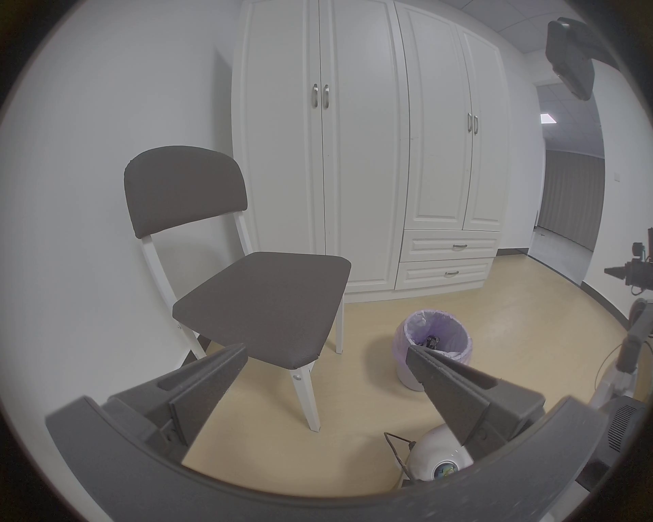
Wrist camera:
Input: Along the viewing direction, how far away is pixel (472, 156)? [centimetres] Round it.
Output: 69
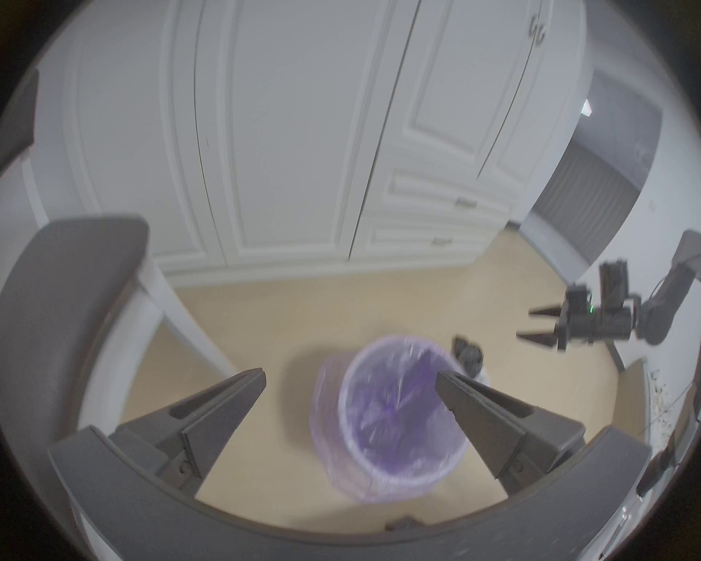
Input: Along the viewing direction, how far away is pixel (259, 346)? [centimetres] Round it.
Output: 48
